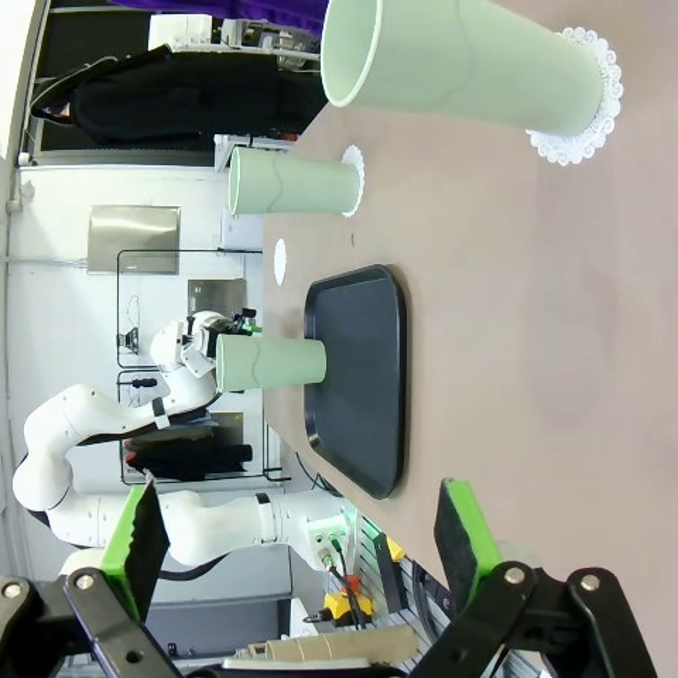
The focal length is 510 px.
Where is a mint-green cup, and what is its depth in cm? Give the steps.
Pixel: (250, 363)
Opposite edges: (216, 363), (325, 363)
Apparent size = 325 − 216 = 109 px
Actual size ≈ 16.2 cm
Distance from the camera = focal length × actual size / apparent size = 510 × 16.2 / 109 = 75.8 cm
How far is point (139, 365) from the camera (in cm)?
421.4
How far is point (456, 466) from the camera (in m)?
0.430
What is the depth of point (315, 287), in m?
0.768
